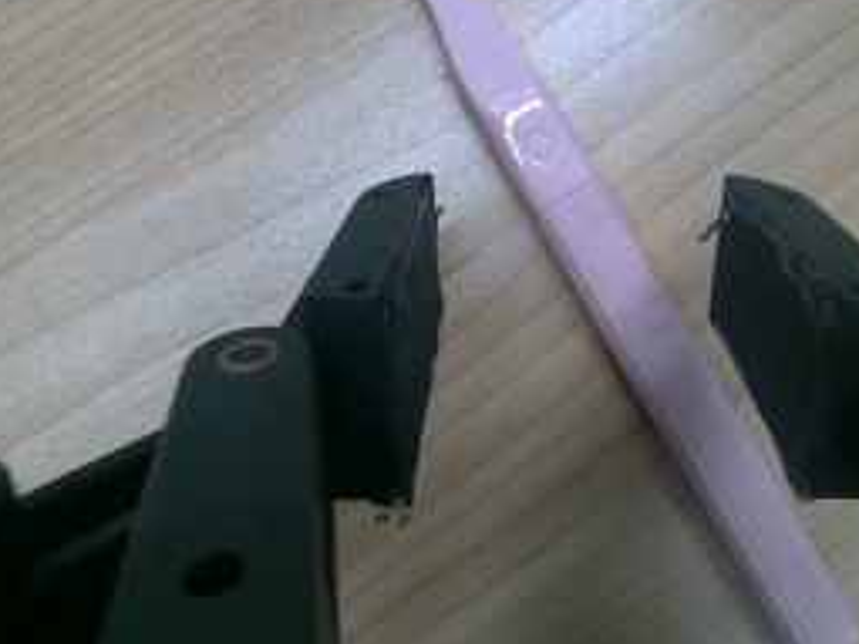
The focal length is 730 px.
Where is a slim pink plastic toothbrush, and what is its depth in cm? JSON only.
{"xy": [550, 170], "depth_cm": 12.4}
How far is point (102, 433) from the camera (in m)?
0.116
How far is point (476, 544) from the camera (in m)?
0.120
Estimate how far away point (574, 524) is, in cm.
12.1
